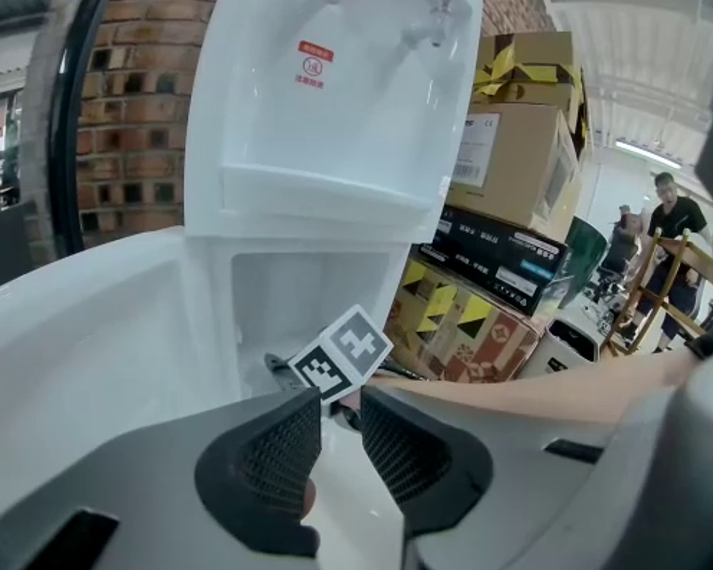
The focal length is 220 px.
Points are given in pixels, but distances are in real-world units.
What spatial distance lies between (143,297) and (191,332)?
6.6 centimetres

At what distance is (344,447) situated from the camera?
1.294 feet

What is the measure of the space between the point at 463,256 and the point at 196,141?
52.4cm

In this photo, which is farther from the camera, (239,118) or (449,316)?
(449,316)

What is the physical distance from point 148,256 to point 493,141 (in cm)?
51.4

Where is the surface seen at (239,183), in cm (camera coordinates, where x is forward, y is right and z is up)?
(13.3, -8.4, 7.3)

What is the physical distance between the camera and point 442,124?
0.731ft

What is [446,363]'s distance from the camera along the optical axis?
18.55 inches

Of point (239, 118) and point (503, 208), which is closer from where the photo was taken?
point (239, 118)

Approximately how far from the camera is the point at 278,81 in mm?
132

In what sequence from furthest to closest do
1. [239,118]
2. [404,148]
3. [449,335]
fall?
[449,335] > [404,148] > [239,118]

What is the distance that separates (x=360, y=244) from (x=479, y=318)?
0.986ft

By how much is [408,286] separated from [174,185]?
59.4 centimetres

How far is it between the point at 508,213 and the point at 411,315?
1.042ft

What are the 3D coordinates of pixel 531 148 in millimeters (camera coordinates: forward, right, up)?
(273, 300, 226)

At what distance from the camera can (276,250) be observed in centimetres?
21.1

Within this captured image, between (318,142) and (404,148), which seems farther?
(404,148)

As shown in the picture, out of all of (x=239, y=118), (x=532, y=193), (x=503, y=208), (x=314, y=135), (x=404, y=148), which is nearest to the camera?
(x=239, y=118)

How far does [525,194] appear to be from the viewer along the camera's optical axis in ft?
0.982

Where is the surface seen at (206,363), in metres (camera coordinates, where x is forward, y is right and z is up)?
(0.209, -0.169, -0.093)

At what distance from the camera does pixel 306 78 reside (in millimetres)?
142

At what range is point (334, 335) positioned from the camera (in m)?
0.202

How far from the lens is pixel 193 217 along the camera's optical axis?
134 millimetres
